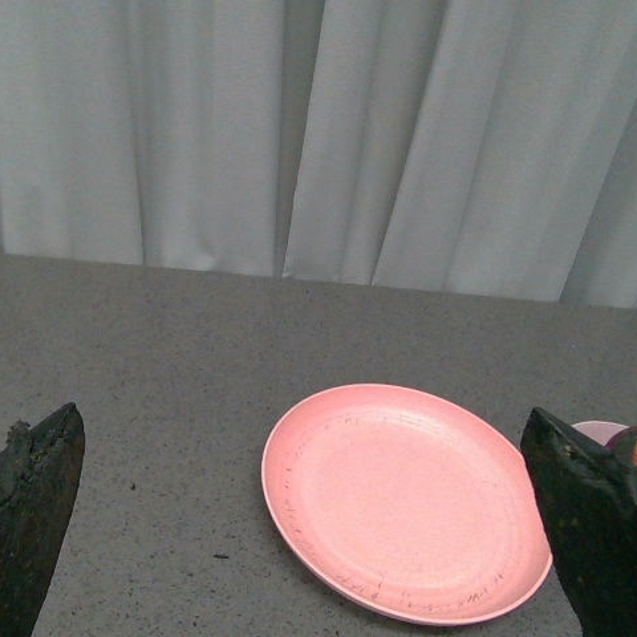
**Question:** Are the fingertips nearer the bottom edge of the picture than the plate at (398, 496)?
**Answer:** no

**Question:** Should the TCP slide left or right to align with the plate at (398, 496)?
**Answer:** right

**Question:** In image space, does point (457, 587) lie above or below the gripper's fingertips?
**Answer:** below

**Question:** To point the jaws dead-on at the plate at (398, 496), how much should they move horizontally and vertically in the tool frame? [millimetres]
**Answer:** right 113; down 270

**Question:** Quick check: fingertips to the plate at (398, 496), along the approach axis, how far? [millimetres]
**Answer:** 225

